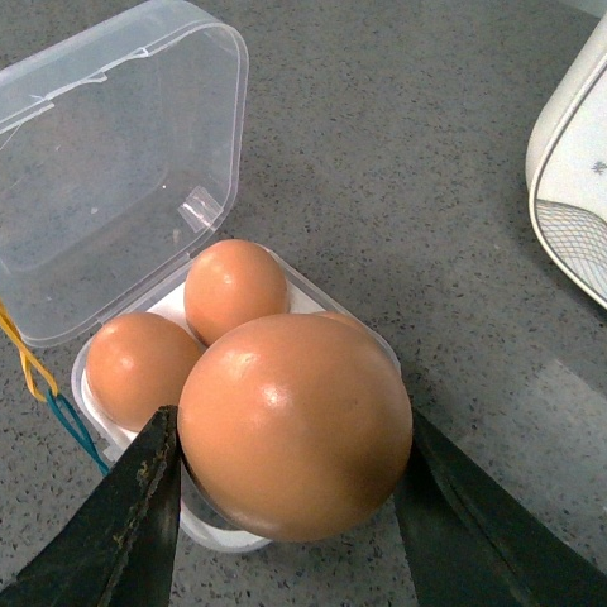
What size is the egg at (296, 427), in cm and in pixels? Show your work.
Actual size ≈ 4.0 cm
Edges: (178, 427), (411, 427)
Size in pixels = 411 - 178 = 233 px
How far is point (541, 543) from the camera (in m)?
0.065
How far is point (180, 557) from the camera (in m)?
0.190
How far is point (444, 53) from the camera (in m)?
0.361
